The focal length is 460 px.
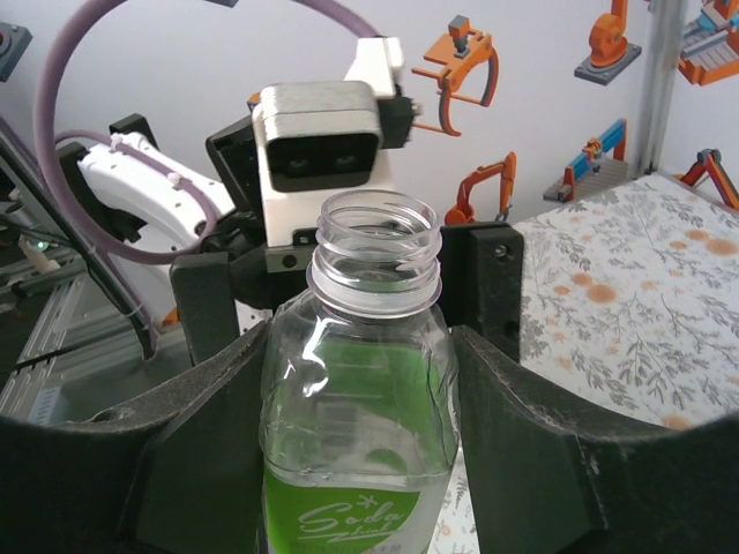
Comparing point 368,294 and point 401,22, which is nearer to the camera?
point 368,294

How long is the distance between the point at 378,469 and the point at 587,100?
88.5cm

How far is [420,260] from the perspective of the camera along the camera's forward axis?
11.2 cm

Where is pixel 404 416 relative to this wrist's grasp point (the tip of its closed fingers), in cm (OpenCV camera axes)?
(1.0, 1.4, -4.2)

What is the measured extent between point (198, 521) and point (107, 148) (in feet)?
1.375

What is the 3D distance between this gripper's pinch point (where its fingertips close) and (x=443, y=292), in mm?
63

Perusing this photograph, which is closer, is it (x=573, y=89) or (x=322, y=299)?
(x=322, y=299)

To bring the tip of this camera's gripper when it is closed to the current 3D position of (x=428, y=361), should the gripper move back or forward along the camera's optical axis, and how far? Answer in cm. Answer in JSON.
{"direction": "back", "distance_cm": 3.8}

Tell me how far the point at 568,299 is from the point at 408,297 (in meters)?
0.641

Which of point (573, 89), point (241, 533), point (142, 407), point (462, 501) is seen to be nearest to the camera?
point (142, 407)

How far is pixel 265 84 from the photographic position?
0.656 meters

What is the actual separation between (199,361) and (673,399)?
0.561m

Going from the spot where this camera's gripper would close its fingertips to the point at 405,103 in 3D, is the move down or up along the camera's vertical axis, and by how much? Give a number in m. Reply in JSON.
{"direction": "up", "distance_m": 0.081}

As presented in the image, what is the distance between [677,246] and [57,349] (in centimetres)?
113.9

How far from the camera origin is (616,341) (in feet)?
1.992

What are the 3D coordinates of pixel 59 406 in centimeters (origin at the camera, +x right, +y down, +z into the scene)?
(-53.3, 22.5, 76.7)

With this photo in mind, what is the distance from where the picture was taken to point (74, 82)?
23.67 inches

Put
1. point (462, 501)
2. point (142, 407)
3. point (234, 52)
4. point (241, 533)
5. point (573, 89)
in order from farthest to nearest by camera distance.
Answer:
point (573, 89) → point (234, 52) → point (462, 501) → point (241, 533) → point (142, 407)

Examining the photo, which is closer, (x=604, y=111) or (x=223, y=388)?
(x=223, y=388)

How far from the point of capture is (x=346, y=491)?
0.348 feet

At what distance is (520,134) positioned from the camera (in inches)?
32.37

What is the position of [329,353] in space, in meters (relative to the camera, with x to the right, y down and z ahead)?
(-0.010, 0.018, 0.107)

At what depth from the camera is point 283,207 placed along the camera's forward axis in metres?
0.190

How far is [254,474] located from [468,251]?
124 mm

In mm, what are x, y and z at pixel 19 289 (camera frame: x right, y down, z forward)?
(-848, 33, 1081)

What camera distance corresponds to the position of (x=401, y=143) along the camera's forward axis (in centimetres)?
17.3

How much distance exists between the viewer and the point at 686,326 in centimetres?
59.7
